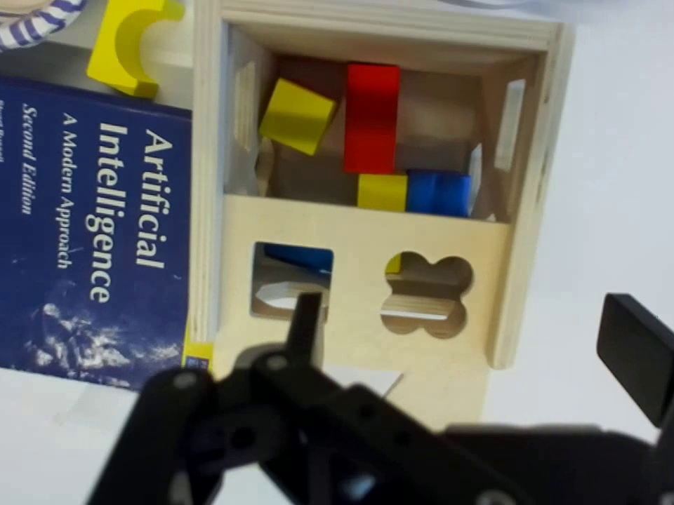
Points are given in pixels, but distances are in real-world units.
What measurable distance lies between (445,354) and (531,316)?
0.459ft

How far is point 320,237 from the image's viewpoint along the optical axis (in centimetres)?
22.1

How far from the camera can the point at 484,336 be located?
0.751 feet

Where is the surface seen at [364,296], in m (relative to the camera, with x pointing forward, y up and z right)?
(0.227, -0.019, 0.012)

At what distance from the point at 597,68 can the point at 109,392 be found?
15.37 inches

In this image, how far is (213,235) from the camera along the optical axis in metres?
0.213

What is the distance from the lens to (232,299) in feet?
0.753

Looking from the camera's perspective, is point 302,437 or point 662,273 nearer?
point 302,437

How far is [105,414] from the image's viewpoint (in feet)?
1.261

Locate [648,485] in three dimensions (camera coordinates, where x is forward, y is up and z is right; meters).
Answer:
(0.072, -0.034, 0.045)

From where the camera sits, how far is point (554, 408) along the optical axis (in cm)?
35.8

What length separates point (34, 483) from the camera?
0.404 meters

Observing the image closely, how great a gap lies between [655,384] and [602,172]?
225 millimetres

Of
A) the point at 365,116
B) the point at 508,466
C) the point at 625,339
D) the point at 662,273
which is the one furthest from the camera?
the point at 662,273

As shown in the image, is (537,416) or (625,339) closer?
(625,339)

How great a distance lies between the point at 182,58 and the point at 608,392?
0.363m

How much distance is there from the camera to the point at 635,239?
1.070 feet

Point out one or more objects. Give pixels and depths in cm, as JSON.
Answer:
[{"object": "blue block", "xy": [439, 192], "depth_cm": 27.6}, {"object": "box", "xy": [207, 174], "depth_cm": 20.7}, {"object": "wooden lid", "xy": [356, 280], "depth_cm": 22.5}]
